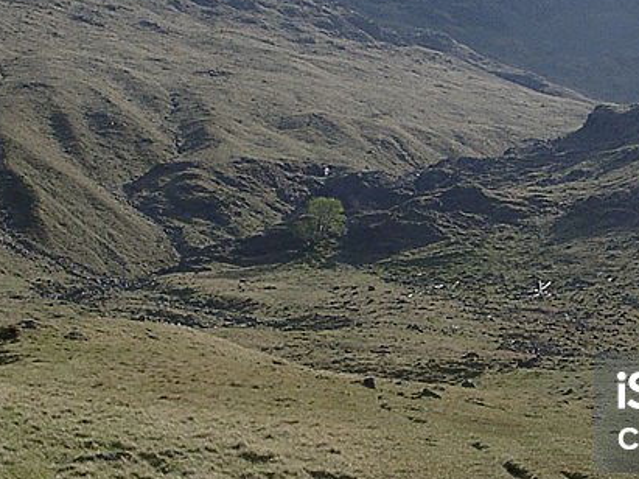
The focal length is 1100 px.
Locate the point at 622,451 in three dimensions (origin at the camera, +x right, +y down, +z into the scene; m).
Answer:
(11.48, 8.07, 40.94)

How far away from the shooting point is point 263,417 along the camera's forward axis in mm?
43756

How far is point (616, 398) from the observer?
56545 millimetres

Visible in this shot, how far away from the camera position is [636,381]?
194ft

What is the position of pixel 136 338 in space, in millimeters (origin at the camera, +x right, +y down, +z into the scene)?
(-10515, 5763, 65873)

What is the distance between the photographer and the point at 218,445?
32.4 metres

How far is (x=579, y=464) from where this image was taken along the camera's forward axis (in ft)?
126

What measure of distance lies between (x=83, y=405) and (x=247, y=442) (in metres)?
6.62

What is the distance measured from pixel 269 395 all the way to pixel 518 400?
2042 cm

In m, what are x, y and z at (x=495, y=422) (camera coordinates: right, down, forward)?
(8.56, 8.89, 53.04)

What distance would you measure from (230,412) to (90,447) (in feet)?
46.9

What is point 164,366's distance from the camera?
5674 cm

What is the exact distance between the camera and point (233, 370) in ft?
194

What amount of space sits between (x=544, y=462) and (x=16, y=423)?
17.8 metres

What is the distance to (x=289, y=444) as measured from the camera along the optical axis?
35941 millimetres

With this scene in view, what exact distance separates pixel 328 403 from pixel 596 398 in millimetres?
21808

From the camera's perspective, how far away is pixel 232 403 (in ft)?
156
